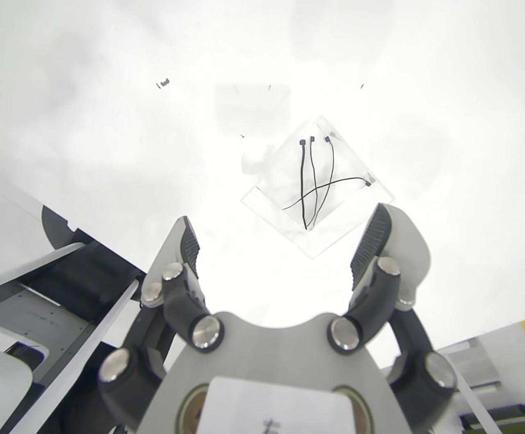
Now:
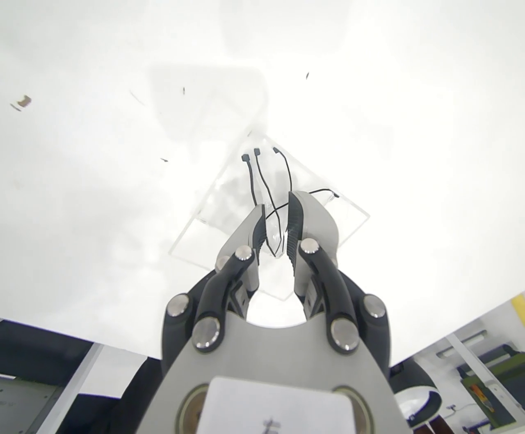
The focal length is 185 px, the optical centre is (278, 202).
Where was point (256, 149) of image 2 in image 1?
[311, 137]
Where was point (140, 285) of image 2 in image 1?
[198, 233]
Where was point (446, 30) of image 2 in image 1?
[481, 62]
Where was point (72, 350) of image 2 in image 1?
[106, 295]
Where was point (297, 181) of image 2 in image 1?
[337, 168]
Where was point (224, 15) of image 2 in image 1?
[311, 38]
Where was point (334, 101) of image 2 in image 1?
[380, 107]
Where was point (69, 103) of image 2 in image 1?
[194, 87]
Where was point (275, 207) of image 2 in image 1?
[316, 186]
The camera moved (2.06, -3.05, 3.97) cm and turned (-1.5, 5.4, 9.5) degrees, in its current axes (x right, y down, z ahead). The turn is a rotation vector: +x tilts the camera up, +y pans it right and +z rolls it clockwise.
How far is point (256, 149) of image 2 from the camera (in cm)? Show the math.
Match in image 1: (311, 137)
Lens distortion: small
Without the rotation = (311, 137) rotated by (1.5, -5.4, -9.5) degrees = (282, 129)
Disparity in x = 282 - 256 = 26 px
Pixels from centre = 282 - 278 = 4 px
Depth = (focal length × move right - pixels from centre × move ahead) / disparity = (185 × 2.06 - 4 × 3.97) / 26 = (381.1 - 15.88) / 26 = 365.22 / 26 = 14.0 cm
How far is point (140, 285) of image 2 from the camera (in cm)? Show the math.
Match in image 1: (198, 233)
Lens distortion: small
Without the rotation = (198, 233) rotated by (1.5, -5.4, -9.5) degrees = (183, 244)
Disparity in x = 183 - 140 = 43 px
Pixels from centre = 183 - 278 = -95 px
Depth = (focal length × move right - pixels from centre × move ahead) / disparity = (185 × 2.06 - (-95) × 3.97) / 43 = (381.1 - (-377.15)) / 43 = 758.25 / 43 = 17.6 cm
